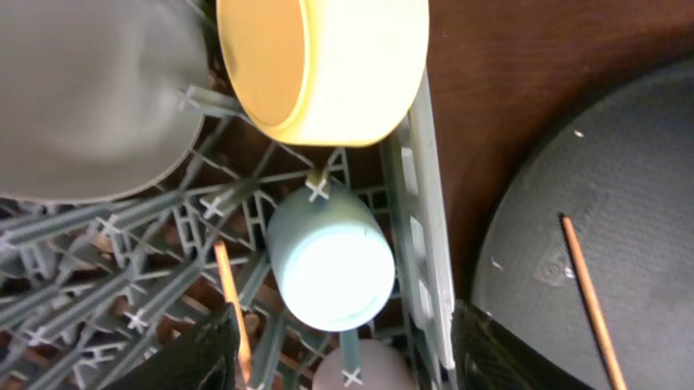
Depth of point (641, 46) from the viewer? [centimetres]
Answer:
25.8 cm
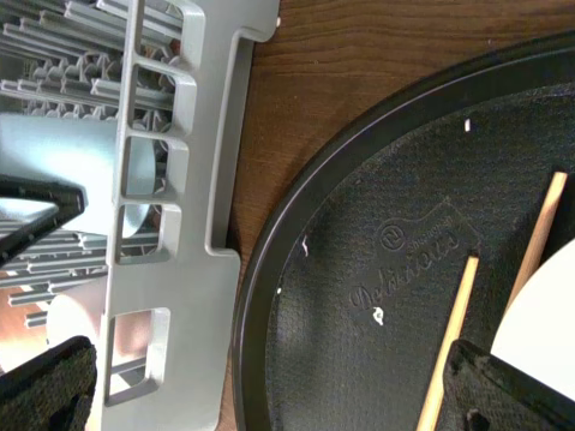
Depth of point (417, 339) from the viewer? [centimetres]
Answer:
21.0 cm
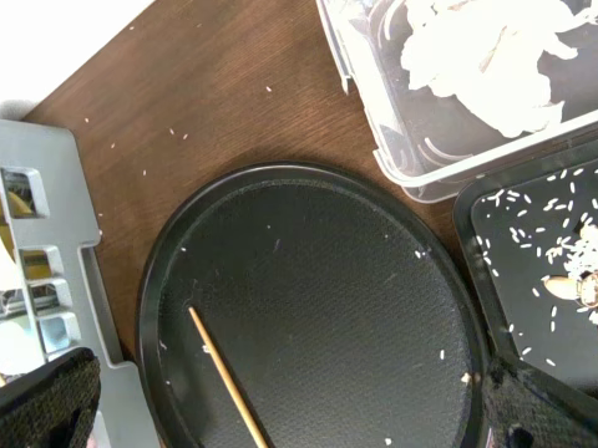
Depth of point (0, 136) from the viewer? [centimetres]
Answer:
45.1 cm
